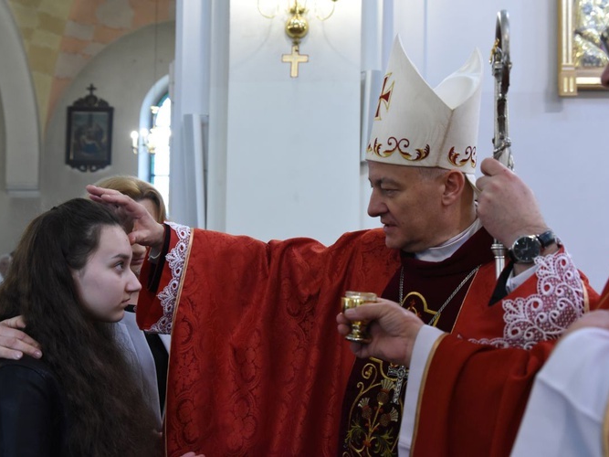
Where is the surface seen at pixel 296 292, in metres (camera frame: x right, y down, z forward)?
(-0.03, 0.24, 2.82)

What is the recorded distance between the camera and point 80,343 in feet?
6.87

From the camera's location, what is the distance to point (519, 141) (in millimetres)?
4760

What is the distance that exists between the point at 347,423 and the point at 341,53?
9.41 ft

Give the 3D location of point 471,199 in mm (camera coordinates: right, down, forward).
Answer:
(583, -100, 2697)

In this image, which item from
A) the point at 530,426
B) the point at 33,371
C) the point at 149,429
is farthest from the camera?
the point at 149,429

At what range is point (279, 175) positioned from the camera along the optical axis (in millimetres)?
4748

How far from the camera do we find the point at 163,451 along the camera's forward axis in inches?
100

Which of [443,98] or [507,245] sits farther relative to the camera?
[443,98]

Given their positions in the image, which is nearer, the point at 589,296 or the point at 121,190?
the point at 589,296

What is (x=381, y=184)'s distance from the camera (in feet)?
8.76

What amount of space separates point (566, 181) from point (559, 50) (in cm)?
80

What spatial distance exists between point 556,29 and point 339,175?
5.31 feet

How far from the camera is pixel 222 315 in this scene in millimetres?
2753

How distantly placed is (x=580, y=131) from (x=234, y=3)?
2290 mm

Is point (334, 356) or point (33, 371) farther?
point (334, 356)

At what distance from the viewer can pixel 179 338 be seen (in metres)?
2.65

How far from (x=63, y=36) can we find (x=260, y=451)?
11.1 metres

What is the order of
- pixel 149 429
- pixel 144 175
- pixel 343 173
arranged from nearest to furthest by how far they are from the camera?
pixel 149 429
pixel 343 173
pixel 144 175

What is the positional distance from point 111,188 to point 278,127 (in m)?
1.83

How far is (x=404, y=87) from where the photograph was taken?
9.10 feet

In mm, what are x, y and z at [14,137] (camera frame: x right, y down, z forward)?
(-4645, -1453, 12221)

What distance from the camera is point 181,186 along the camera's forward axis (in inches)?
202
